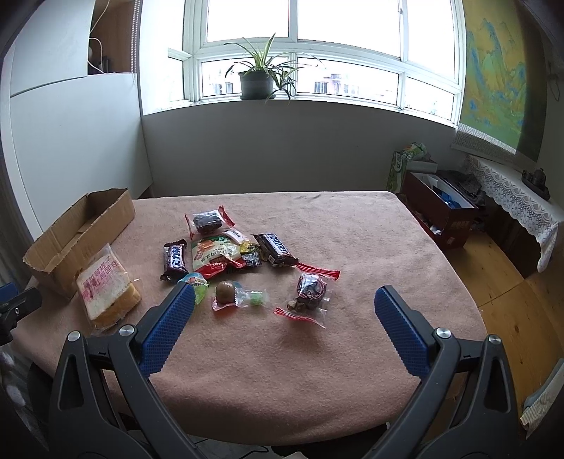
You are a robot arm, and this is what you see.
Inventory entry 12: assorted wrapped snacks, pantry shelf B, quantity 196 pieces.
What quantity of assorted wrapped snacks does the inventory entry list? 196 pieces
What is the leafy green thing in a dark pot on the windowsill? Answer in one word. Plant
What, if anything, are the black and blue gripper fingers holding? The gripper is not holding anything.
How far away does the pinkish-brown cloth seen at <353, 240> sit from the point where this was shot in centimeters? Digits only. 34.1
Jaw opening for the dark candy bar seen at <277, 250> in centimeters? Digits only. 3.2
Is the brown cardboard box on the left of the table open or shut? Open
